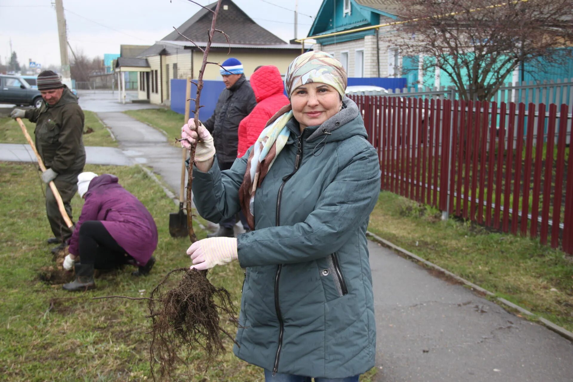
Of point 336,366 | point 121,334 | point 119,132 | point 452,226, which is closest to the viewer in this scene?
point 336,366

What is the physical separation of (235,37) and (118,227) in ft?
89.5

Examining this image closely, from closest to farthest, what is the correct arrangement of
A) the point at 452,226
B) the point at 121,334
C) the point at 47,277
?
the point at 121,334 → the point at 47,277 → the point at 452,226

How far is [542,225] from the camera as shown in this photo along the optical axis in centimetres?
559

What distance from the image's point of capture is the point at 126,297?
2.23 m

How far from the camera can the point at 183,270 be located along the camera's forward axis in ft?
7.64

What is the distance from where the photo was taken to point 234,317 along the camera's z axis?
223cm

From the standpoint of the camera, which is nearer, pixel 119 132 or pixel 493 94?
pixel 493 94

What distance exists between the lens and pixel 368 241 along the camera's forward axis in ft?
21.1

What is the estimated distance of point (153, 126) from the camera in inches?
837

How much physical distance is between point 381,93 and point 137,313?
27.2ft

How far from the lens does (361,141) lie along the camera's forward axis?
2.02 meters

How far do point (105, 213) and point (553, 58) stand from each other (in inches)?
331

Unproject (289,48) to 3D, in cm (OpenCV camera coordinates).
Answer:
(16, -737, 2811)

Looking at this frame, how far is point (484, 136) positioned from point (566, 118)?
1.09 metres

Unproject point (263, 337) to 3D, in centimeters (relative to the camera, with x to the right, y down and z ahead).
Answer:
(-9, 58, 214)

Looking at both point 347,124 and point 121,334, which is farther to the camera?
point 121,334

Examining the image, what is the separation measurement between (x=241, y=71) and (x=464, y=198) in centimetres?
309

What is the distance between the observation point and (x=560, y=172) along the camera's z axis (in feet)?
17.7

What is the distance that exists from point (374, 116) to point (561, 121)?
11.6 ft

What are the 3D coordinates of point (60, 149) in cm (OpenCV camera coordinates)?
(-233, -43, 559)

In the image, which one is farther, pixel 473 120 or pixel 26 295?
pixel 473 120

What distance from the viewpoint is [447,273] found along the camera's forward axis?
5.17 metres
